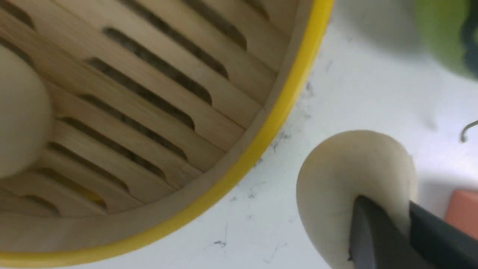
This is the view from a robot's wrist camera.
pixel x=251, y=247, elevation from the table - 0.0 centimetres
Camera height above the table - 17.1 centimetres
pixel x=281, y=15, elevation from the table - 2.6 centimetres
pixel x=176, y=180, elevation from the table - 2.4 centimetres
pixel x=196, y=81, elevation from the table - 2.5 centimetres
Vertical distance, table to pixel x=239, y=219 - 0.0 centimetres
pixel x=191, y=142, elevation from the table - 2.5 centimetres
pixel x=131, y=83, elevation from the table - 2.2 centimetres
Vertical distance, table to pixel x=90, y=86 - 2.6 centimetres
